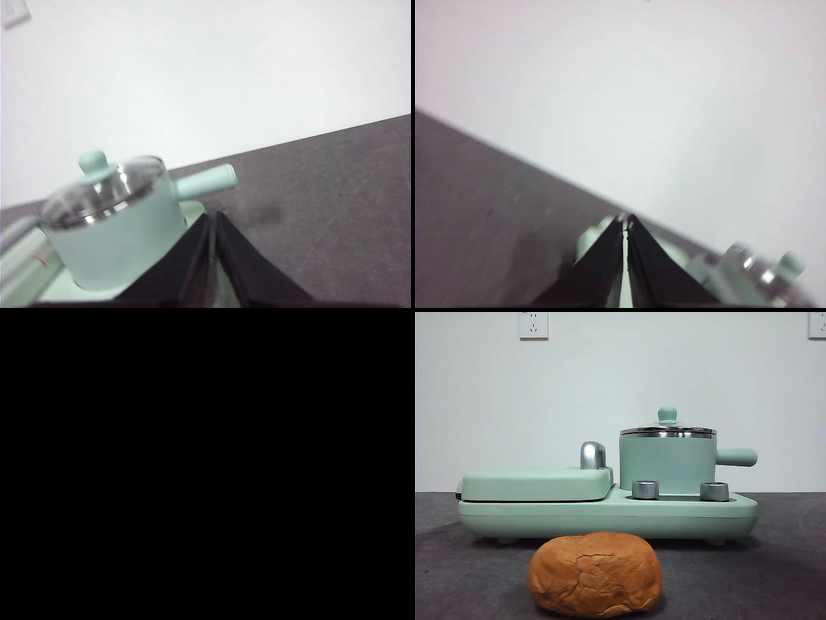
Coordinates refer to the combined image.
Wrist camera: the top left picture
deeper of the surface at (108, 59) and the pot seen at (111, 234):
surface at (108, 59)
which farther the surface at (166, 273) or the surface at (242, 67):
surface at (242, 67)
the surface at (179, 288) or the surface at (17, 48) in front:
surface at (179, 288)
